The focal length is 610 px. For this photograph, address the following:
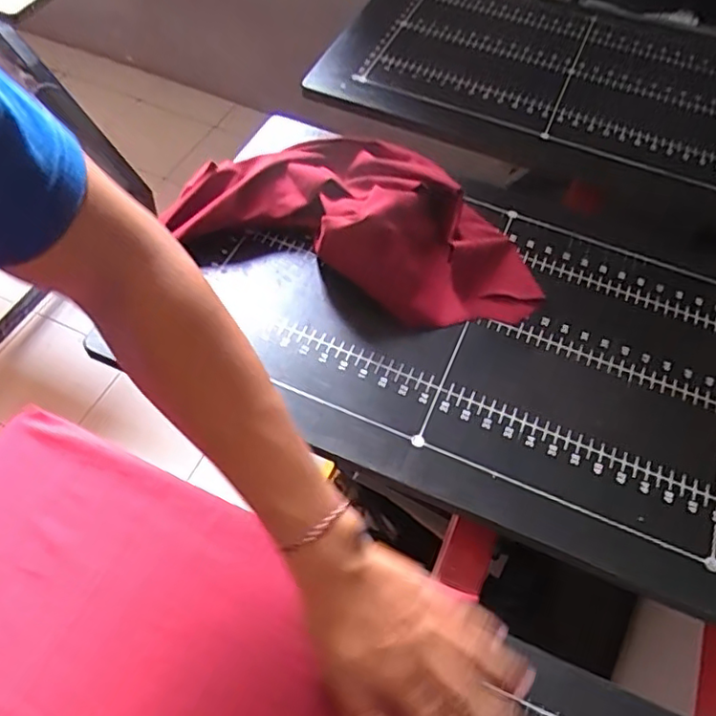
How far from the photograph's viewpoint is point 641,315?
647mm

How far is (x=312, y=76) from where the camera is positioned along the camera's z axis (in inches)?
33.65

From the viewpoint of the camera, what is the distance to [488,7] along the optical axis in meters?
1.054

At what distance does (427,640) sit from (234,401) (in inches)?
8.09

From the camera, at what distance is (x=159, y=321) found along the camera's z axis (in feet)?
1.187

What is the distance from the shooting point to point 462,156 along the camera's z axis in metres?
0.840

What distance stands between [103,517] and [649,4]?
1179 millimetres

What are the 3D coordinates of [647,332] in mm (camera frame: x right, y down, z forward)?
(286, -25, 627)

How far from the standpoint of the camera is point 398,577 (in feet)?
1.382

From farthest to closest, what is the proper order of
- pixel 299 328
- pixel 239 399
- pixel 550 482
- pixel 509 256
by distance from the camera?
pixel 509 256
pixel 299 328
pixel 550 482
pixel 239 399

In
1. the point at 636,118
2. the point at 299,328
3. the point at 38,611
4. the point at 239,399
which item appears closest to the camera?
the point at 239,399

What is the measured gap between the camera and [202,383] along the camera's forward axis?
1.237 ft

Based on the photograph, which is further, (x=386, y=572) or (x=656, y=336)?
(x=656, y=336)

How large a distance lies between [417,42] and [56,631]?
96.1 cm

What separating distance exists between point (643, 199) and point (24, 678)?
0.832m

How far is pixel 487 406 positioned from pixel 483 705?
0.250 m

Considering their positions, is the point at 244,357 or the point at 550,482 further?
the point at 550,482

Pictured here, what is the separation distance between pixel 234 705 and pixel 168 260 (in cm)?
29.5

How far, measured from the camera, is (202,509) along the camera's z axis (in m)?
0.477

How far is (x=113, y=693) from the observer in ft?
1.306

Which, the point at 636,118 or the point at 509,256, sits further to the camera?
the point at 636,118

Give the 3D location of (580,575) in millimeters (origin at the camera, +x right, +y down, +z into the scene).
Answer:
(229, 226, 638)

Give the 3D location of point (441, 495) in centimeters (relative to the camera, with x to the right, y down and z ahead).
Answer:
(6.9, 11.5, 51.1)
